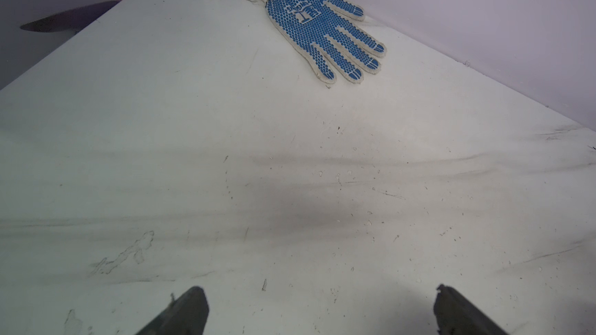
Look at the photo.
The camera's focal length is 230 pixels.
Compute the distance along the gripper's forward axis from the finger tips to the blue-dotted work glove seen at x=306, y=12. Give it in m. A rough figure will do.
0.34 metres.
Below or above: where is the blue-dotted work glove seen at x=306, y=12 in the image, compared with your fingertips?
The blue-dotted work glove seen at x=306, y=12 appears above the fingertips in the image.
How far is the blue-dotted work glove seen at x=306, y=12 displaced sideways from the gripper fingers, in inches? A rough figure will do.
1 inch to the left.
